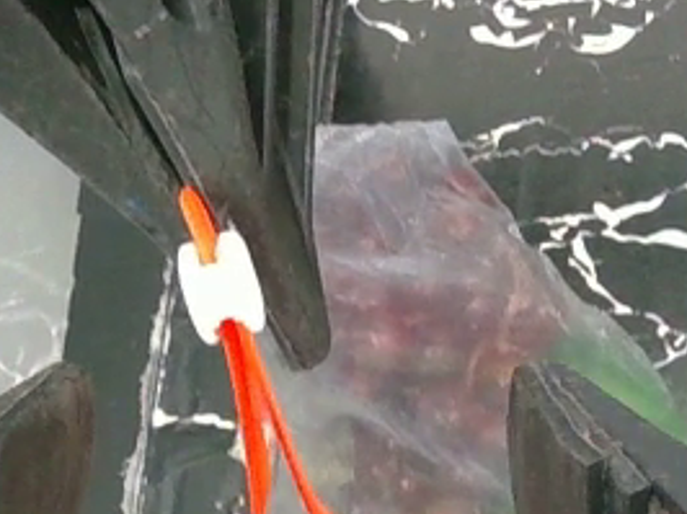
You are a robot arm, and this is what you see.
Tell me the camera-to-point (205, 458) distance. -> approx. 489 mm
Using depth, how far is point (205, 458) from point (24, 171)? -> approx. 194 mm
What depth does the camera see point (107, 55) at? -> approx. 160 mm
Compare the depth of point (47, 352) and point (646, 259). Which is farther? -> point (47, 352)
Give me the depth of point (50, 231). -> approx. 546 mm
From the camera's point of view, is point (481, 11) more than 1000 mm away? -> no
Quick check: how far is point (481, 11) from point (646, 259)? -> approx. 151 mm
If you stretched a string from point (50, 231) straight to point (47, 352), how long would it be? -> approx. 66 mm
